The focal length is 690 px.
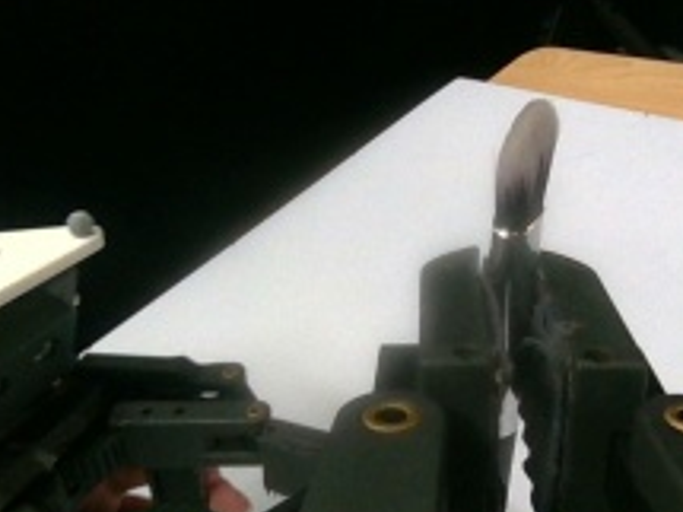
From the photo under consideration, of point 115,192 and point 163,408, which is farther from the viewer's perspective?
point 115,192

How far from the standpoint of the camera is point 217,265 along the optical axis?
53.0 centimetres

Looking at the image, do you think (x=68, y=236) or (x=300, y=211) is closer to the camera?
(x=68, y=236)

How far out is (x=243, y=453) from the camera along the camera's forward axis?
0.216 m

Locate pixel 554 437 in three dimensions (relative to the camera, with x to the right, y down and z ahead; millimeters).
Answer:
(25, 21, 76)

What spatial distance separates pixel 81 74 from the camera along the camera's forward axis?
0.919 metres

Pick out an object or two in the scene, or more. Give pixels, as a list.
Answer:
- brush (519, 176)

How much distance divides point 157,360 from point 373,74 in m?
1.081

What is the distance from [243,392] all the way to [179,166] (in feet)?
2.737

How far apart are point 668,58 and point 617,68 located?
0.984 meters

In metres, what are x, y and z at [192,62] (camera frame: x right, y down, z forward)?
(-0.206, -0.272, 1.018)

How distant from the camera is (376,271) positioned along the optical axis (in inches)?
17.49

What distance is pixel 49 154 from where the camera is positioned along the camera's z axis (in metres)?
0.906

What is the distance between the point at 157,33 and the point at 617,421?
99.9 cm

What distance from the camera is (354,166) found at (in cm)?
56.4

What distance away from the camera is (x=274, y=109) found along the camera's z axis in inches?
44.19

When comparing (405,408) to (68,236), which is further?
(68,236)

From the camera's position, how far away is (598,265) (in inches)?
14.41
